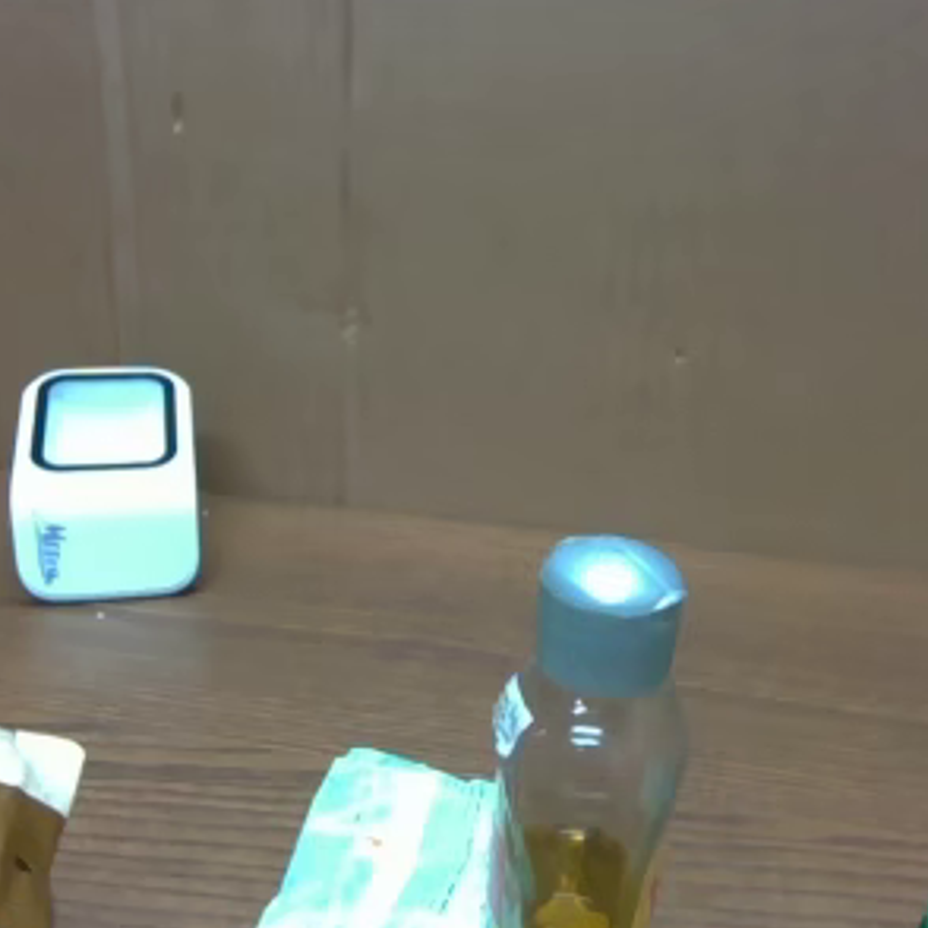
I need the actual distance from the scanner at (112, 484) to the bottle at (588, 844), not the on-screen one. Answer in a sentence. Between the scanner and the bottle, the distance is 36.2 centimeters.
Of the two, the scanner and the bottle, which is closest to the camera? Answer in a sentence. Of the scanner and the bottle, the camera is closer to the bottle.
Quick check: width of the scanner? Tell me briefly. The scanner is approximately 9.0 centimeters in width.
